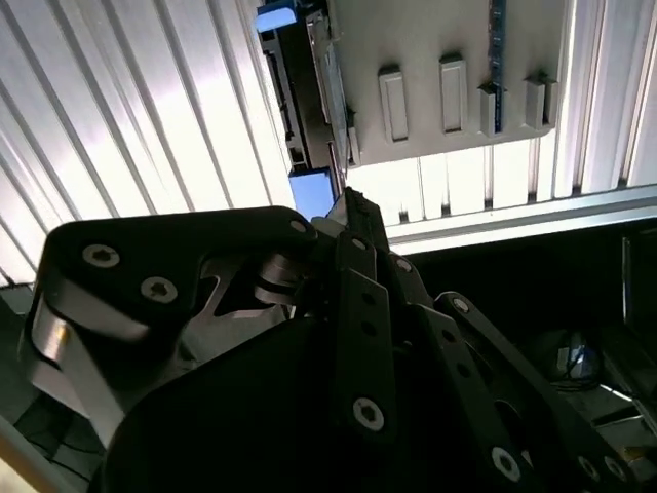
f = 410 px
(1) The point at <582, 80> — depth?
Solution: 0.319 m, roughly.
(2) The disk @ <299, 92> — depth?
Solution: 0.185 m, roughly.
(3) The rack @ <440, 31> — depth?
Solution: 0.298 m, roughly.
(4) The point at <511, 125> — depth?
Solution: 0.333 m, roughly.
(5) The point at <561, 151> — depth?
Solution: 0.350 m, roughly.
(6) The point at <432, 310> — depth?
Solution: 0.100 m, roughly.
